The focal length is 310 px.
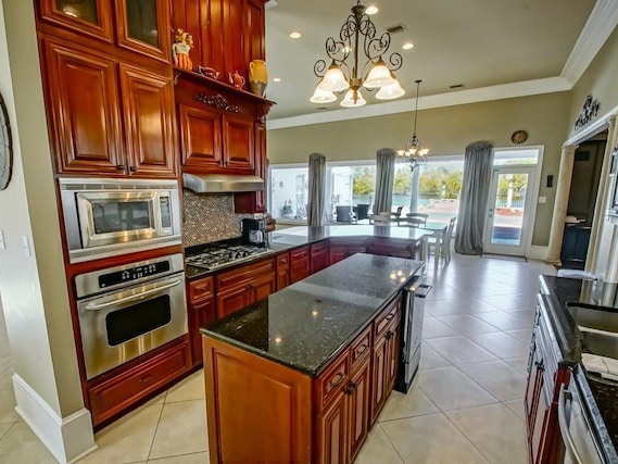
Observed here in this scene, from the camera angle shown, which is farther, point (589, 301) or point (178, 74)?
point (178, 74)

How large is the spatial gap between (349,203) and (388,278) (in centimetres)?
734

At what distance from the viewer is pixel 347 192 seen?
9347mm

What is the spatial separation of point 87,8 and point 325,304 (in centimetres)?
212

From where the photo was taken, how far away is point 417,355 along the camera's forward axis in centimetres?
251

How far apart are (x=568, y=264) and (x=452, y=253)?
79.8 inches

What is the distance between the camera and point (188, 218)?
2900 millimetres

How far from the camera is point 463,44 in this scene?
14.7 feet

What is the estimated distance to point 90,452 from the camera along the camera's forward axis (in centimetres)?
175

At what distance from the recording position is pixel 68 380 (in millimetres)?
1694

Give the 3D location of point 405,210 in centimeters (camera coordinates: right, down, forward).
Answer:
(251, -57, 811)

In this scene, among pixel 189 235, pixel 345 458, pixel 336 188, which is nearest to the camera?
pixel 345 458

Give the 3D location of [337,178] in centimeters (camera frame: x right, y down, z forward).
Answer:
(85, -163, 939)

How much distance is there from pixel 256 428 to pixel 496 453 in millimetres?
1540

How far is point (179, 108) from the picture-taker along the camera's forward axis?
2.42 m

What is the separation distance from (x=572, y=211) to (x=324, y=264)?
5.74 meters

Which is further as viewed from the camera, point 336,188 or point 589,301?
point 336,188

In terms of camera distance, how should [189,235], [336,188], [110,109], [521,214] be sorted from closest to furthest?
[110,109] < [189,235] < [521,214] < [336,188]

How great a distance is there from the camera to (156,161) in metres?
2.08

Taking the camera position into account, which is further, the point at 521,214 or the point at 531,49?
the point at 521,214

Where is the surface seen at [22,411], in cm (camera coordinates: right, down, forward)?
(-195, 122, 199)

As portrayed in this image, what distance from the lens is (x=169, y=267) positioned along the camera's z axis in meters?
2.14

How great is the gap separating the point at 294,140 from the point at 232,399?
29.5ft
